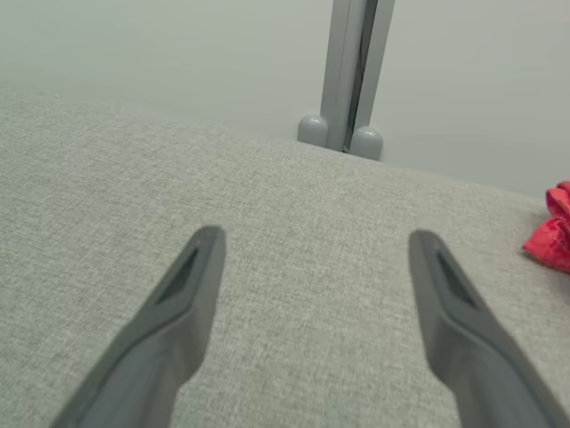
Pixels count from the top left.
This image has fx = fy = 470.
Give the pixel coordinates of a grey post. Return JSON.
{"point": [367, 11]}

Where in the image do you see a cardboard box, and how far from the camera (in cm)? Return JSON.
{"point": null, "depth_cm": null}

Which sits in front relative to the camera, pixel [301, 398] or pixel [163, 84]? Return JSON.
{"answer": "pixel [301, 398]"}

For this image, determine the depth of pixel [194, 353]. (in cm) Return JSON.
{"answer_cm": 8.5}

